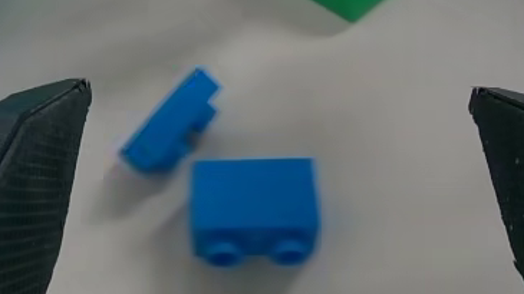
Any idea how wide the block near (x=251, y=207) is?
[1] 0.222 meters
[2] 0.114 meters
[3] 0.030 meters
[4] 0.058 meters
3
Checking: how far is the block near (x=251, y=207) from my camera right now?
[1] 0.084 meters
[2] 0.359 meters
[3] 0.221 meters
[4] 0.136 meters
4
